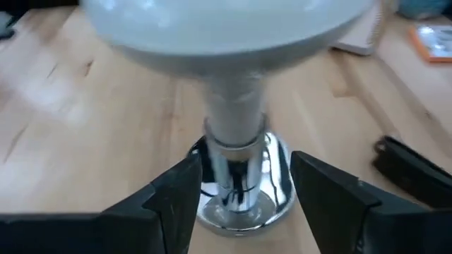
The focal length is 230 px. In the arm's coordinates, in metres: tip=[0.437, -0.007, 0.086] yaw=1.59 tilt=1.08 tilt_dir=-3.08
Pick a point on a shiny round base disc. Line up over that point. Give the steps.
Shiny round base disc: pixel (229, 223)
Spot straight below the gripper: (247, 224)
Offset right in the picture ~ -0.013 m
Offset up in the picture ~ 0.001 m
Picture right, in the arm's axes = (cos(yaw), sin(yaw)) = (cos(1.59), sin(1.59)) = (-0.019, 1.000)
Picture up, in the arm's axes = (-sin(yaw), cos(yaw)) = (-1.000, -0.019)
Move = offset right * picture right + offset up * picture up = -0.013 * (-0.019, 1.000) + 0.001 * (-1.000, -0.019) = (-0.001, -0.013) m
New position = tip + move = (0.437, -0.007) + (-0.001, -0.013) = (0.436, -0.020) m
Distance to move = sqrt((-0.001)**2 + (-0.013)**2) = 0.013 m
Lined up before the move (within 0.02 m)? 0.013 < 0.02, so yes
